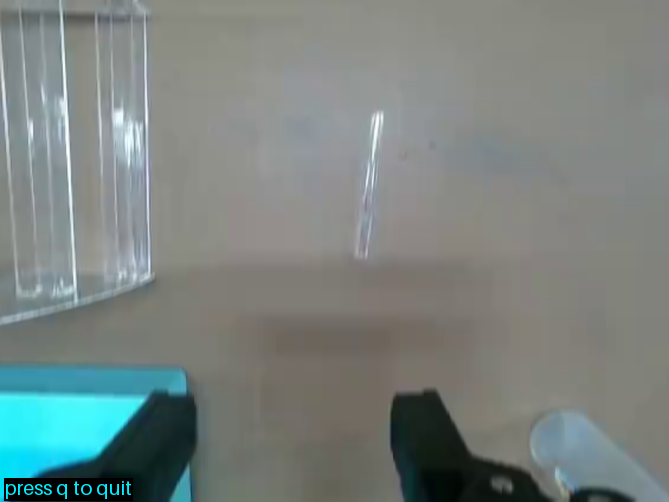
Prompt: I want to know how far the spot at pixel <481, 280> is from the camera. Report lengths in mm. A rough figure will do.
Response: 579mm.

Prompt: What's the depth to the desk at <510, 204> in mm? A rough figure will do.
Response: 565mm.

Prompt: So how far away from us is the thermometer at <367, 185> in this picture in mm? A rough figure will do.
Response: 558mm.

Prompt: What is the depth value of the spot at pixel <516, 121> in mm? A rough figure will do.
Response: 550mm.

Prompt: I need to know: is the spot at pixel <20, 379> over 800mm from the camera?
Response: No.

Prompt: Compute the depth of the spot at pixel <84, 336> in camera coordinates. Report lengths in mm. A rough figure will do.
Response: 581mm.

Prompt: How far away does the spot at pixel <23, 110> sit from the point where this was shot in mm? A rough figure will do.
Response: 534mm.

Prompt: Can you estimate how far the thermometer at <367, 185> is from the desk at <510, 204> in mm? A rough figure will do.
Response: 178mm.

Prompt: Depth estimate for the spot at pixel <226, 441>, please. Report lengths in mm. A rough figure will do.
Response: 607mm.

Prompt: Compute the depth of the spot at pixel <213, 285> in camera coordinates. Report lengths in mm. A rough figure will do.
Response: 573mm.

